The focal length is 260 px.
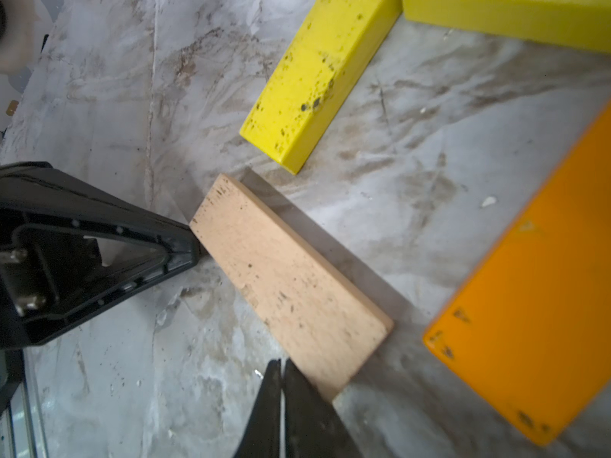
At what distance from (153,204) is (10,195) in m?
0.068

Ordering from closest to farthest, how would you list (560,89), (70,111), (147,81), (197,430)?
(560,89) → (197,430) → (147,81) → (70,111)

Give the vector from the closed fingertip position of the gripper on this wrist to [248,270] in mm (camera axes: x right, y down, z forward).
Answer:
(-14, -36, 1)

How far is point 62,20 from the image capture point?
0.299 metres

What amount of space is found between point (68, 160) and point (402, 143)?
28.7cm

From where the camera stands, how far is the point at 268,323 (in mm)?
89

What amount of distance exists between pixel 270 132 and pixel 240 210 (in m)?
0.032

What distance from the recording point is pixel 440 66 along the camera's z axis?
0.310 feet

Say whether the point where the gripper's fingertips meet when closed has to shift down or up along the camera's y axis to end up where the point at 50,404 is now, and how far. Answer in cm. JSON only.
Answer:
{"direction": "down", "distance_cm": 6.5}

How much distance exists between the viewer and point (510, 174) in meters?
0.081

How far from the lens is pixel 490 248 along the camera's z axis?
80 mm

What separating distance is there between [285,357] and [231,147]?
0.319 feet

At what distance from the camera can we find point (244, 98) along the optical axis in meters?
0.134

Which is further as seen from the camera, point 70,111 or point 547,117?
point 70,111

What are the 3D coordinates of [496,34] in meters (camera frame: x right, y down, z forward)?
(0.061, -0.059, 0.089)

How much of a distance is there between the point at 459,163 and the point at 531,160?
17 mm

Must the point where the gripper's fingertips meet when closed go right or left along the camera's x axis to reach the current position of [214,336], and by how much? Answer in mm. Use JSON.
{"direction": "left", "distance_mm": 35}

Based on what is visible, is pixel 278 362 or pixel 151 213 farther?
pixel 151 213

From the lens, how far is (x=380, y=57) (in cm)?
10.5

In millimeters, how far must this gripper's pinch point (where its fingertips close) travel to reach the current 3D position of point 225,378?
33

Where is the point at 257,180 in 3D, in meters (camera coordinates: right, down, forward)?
(-0.023, -0.022, 0.121)

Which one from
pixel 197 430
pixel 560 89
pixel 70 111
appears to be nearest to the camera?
pixel 560 89

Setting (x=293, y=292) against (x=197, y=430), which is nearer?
(x=293, y=292)

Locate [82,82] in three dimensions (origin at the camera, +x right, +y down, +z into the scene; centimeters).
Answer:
(-22.3, -13.6, 23.6)

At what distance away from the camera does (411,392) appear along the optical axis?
8.1 centimetres

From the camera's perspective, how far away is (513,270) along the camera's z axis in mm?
65

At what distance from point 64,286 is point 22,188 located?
0.138ft
